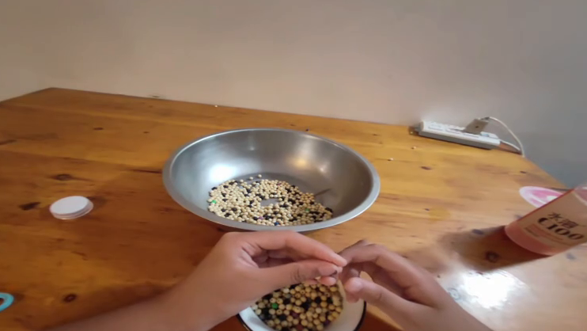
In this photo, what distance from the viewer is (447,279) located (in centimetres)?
27.0

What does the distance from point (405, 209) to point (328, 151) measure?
6.53 inches

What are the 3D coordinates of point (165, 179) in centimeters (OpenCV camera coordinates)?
(-13.6, 2.0, 25.3)

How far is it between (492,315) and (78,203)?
485 mm

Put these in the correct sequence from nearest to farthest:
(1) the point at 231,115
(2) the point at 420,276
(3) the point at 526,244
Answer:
1. (2) the point at 420,276
2. (3) the point at 526,244
3. (1) the point at 231,115

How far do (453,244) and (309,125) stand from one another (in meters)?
0.429

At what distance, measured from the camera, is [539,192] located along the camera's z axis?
0.477 m

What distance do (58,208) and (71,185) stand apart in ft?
0.221

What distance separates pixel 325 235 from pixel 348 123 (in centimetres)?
44.6

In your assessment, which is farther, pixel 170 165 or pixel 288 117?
pixel 288 117

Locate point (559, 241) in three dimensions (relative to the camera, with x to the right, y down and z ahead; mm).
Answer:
(322, 124, 312)

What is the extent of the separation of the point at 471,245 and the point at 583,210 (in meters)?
0.116

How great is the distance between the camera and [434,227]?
1.132 feet

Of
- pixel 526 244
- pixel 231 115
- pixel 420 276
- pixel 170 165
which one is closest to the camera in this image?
pixel 420 276

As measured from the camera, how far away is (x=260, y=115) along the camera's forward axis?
24.96 inches

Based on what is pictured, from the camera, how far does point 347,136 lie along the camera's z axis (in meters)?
0.593

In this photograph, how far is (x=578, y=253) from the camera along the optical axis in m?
0.344

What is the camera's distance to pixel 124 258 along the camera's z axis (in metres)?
0.230

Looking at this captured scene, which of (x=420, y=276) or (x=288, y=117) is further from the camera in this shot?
(x=288, y=117)

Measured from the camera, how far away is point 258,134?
342 mm

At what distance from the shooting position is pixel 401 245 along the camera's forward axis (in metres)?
0.306

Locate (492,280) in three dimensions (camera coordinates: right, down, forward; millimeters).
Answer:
(225, 174, 279)
